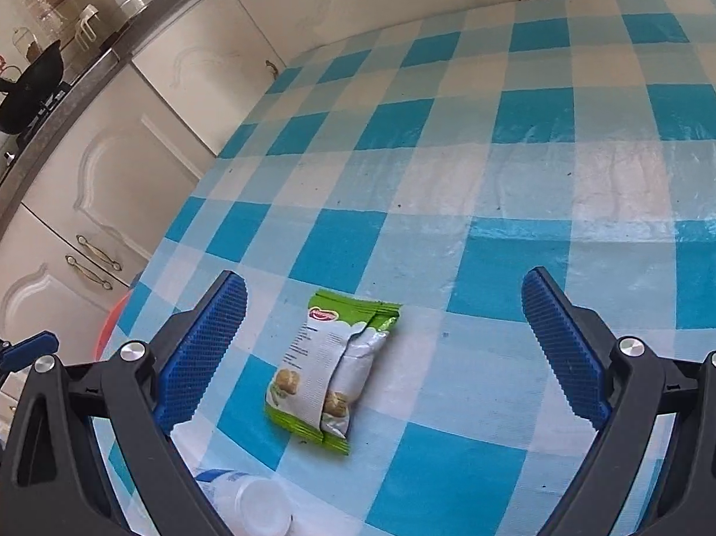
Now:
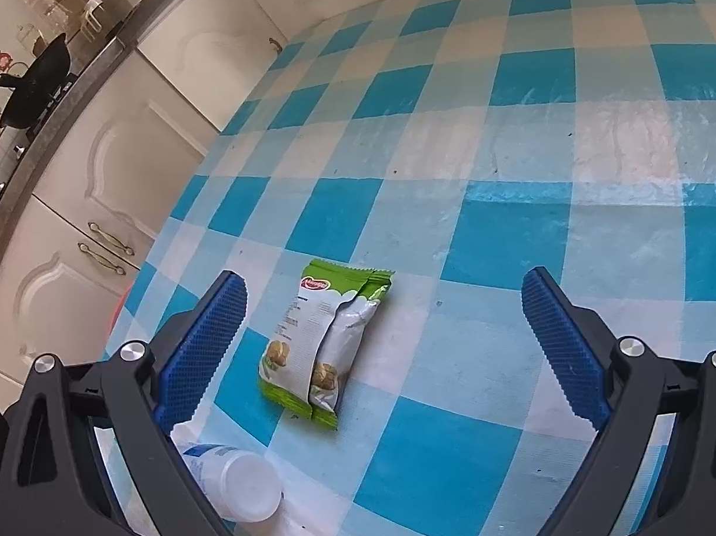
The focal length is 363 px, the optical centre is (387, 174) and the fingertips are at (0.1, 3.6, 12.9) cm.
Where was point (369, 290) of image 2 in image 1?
[378, 321]
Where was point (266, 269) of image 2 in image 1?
[269, 296]
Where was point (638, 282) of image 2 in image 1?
[634, 311]
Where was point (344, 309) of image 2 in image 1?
[354, 340]
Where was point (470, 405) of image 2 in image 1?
[478, 428]
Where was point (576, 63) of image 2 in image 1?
[576, 102]
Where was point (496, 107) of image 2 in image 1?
[499, 144]
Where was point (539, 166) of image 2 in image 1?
[540, 203]
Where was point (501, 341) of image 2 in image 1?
[507, 368]
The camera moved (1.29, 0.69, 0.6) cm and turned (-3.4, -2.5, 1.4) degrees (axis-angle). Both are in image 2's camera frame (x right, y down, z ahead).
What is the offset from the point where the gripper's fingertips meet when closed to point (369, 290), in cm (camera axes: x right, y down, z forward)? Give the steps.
In image 1: (378, 321)
Lens distortion: small
With the camera's turn undone = (378, 321) rotated by (3.4, 2.5, -1.4) degrees = (397, 296)
Shift in x = 397 - 369 = 28 px
Pixels from centre = 397 - 387 = 10 px
Depth = (focal length · move right - pixels from centre · move ahead) / shift = (363 · 1.29 - 10 · 0.6) / 28 = (468.27 - 6) / 28 = 462.27 / 28 = 16.5 cm
Right of the camera ≈ -0.8 cm
Down from the camera ≈ 5.5 cm
From the fingertips = (right, down, depth) - fingertips = (-0.8, 5.5, 16.5) - (0.1, 3.6, 12.9) = (-0.9, 1.9, 3.6) cm
If I closed now, would that point be between the fingertips? no
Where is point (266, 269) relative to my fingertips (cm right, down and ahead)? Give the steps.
In image 1: (269, 296)
Lens distortion: small
With the camera's turn undone = (269, 296) rotated by (3.4, 2.5, -1.4) degrees = (291, 274)
Shift in x = 291 - 266 = 25 px
Pixels from centre = 291 - 387 = -96 px
Depth = (focal length · move right - pixels from centre · move ahead) / shift = (363 · 1.29 - (-96) · 0.6) / 25 = (468.27 - (-57.6)) / 25 = 525.87 / 25 = 21.0 cm
Right of the camera ≈ -7.5 cm
Down from the camera ≈ 5.9 cm
From the fingertips = (right, down, depth) - fingertips = (-7.5, 5.9, 21.0) - (0.1, 3.6, 12.9) = (-7.6, 2.3, 8.1) cm
If I closed now, would that point be between the fingertips? no
